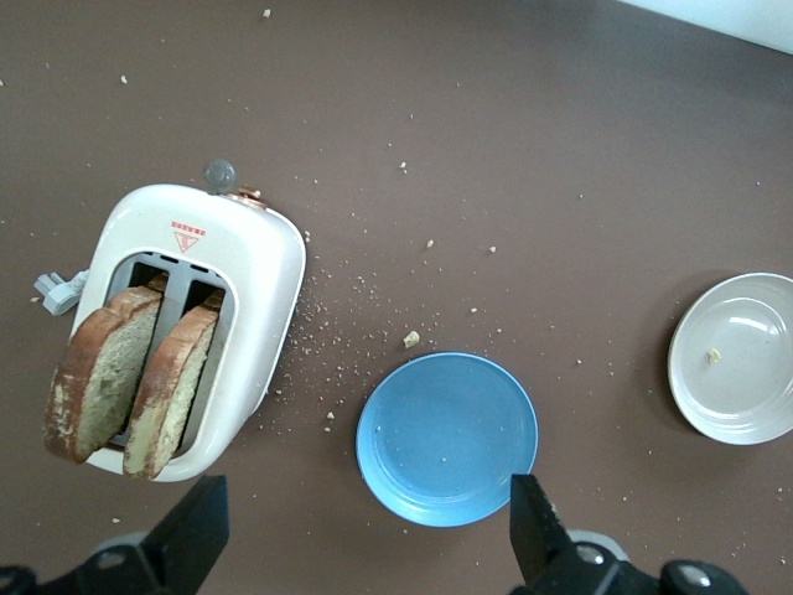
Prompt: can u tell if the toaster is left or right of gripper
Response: Left.

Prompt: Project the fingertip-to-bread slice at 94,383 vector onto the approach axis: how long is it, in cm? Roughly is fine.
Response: 12 cm.

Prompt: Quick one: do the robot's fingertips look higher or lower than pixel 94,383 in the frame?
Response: Lower.

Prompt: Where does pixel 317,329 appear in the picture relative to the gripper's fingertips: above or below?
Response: Above.

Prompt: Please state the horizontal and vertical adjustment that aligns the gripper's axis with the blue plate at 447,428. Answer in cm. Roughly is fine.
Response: Right: 6 cm, down: 11 cm.

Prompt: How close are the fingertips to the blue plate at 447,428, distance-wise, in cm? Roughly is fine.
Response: 38 cm.

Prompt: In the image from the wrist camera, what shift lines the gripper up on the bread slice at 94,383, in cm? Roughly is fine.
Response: Left: 17 cm, up: 0 cm.

